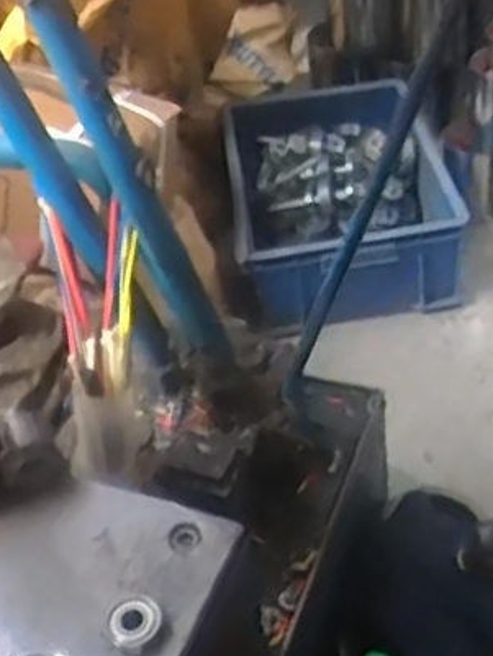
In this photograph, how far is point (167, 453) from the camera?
0.743m

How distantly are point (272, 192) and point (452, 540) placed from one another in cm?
69.2

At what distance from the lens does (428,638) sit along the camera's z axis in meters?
0.759

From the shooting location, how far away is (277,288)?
4.162 ft

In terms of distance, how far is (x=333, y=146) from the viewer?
55.10 inches

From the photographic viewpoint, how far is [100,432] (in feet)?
2.195

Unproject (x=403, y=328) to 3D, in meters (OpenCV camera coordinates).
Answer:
(0.210, -0.001, 1.296)

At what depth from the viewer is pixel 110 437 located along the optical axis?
2.209ft

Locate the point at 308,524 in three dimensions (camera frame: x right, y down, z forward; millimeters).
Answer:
(51, 159, 804)

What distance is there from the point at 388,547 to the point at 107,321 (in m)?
0.305

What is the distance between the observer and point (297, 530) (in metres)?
0.804

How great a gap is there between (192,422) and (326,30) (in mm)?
1058

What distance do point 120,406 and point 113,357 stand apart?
3.4cm

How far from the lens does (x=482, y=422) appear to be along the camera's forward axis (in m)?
1.175

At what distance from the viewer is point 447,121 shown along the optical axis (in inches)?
55.44

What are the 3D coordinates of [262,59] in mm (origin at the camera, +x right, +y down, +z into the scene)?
(26, -428, 1534)

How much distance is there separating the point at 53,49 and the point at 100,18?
2.285 feet
